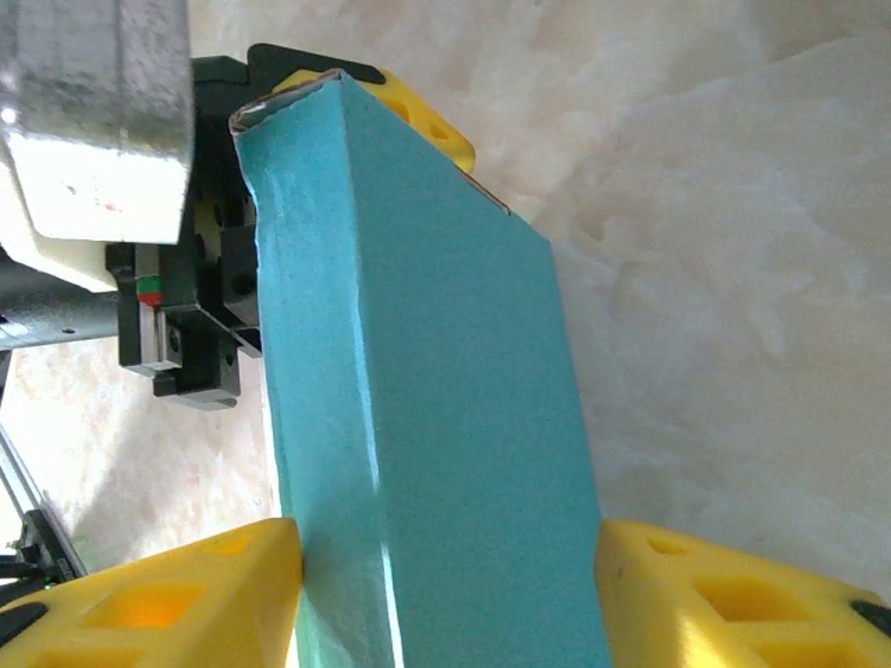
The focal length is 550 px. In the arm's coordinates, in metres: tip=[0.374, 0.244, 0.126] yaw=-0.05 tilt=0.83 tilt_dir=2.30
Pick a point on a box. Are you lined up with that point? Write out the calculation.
Box: pixel (432, 390)
Spot straight below the gripper: (449, 546)
Error right in the image ≈ -0.004 m
Error up in the image ≈ 0.027 m
Image right, in the arm's axes = (cos(yaw), sin(yaw)) = (cos(-0.05), sin(-0.05)) = (0.999, -0.050)
Image up, in the arm's axes = (-sin(yaw), cos(yaw)) = (0.050, 0.999)
Move = error right × image right + error up × image up = -0.004 × (0.999, -0.050) + 0.027 × (0.050, 0.999) = (-0.003, 0.027) m
New position = tip + move = (0.374, 0.244) + (-0.003, 0.027) = (0.371, 0.271) m
Distance to move = √((-0.003)² + 0.027²) = 0.027 m
Lined up (within 0.02 m)? 0.027 ≥ 0.02, so no
